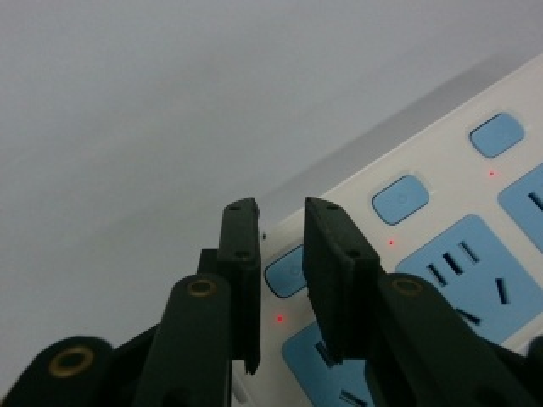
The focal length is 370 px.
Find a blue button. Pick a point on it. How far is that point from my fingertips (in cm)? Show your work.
Where the fingertips would meet: pixel (282, 228), depth: about 11.4 cm
Blue button: pixel (498, 134), depth: about 12.5 cm
Forward = object depth - fingertip depth = 12.5 - 11.4 = 1.1 cm
Right of the fingertips: about 7.5 cm
Down from the fingertips: about -3.1 cm
Distance = sqrt(forward^2 + right^2 + down^2) = sqrt(1.1^2 + 7.5^2 + (-3.1)^2) = 8.2 cm
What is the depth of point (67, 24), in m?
0.18
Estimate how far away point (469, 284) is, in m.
0.11
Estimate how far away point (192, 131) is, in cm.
16.5
